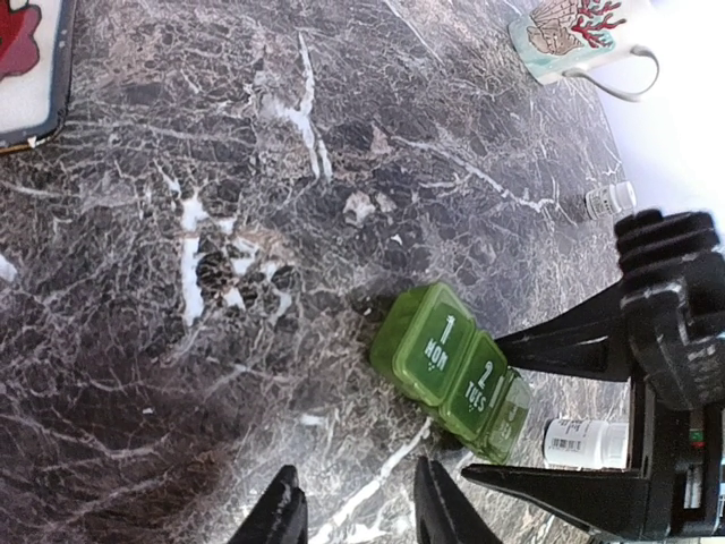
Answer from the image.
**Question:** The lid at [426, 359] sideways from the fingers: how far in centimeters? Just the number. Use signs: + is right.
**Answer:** +2.2

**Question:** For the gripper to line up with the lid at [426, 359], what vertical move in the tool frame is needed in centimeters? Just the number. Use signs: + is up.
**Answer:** +0.8

